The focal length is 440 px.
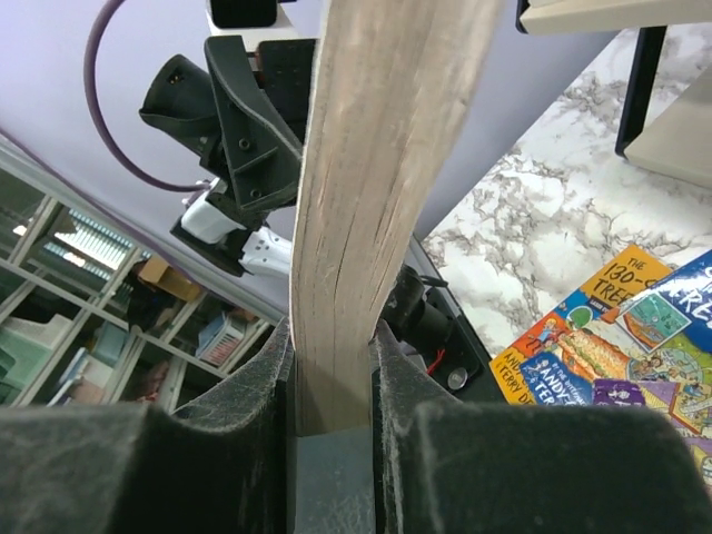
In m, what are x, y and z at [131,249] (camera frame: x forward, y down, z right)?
(2.254, -0.106, -1.184)

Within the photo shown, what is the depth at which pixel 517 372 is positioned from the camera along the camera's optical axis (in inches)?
18.18

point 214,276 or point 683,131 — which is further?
point 214,276

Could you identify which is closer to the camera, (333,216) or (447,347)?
(333,216)

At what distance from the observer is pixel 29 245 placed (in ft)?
7.088

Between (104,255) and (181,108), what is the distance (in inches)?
101.09

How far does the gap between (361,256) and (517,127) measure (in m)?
0.778

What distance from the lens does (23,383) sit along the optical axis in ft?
6.560

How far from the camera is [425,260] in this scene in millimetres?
777

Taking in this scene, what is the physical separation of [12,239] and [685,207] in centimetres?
281.3

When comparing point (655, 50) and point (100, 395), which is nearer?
point (655, 50)

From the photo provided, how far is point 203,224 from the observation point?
557 millimetres

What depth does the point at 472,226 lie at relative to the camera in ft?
2.369

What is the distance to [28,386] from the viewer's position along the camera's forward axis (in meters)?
1.978

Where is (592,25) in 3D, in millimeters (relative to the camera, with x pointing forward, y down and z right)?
(339, -193, 183)

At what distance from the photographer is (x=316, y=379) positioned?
0.116 m

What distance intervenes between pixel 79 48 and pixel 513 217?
2.241 ft

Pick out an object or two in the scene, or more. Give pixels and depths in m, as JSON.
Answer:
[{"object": "pale pages", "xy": [367, 166], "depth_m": 0.093}]
